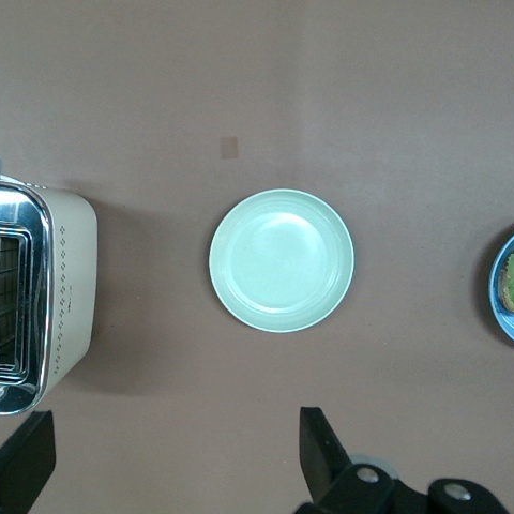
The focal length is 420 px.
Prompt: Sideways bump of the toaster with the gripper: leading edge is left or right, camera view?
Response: left

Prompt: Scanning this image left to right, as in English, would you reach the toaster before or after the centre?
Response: before

